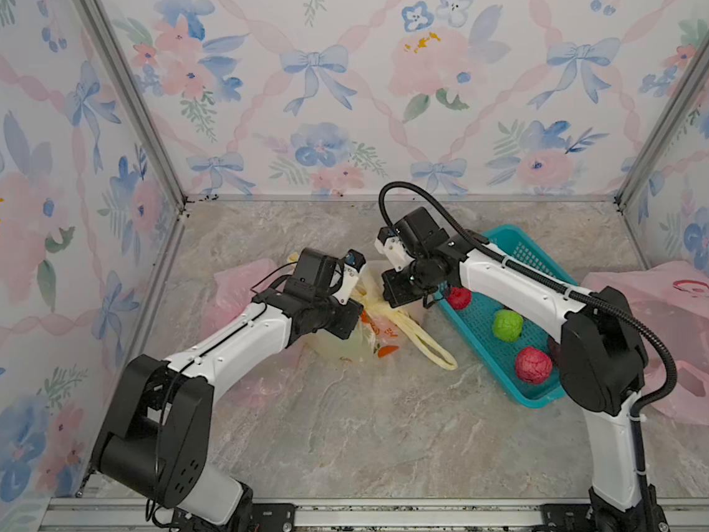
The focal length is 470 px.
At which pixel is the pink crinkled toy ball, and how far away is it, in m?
(533, 365), 0.876 m
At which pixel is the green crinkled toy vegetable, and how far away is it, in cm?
(508, 325), 93.2 cm
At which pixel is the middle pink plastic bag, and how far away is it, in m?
(231, 287), 0.856 m
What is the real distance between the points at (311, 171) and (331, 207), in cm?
10.6
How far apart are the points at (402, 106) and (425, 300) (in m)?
0.48
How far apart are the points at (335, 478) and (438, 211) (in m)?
0.50
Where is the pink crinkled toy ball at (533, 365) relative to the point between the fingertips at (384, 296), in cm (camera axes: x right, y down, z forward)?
27.9, 12.3, -5.6
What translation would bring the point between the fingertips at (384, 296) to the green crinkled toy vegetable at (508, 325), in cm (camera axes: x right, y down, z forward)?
24.8, 5.8, -0.1
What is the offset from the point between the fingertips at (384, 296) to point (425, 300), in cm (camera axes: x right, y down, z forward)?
7.1, -0.4, -10.9
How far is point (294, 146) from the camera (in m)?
1.16
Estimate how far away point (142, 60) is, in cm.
97.2
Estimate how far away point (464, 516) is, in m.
0.78
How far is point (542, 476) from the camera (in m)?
0.81
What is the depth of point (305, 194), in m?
1.27
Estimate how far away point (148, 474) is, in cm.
44.5
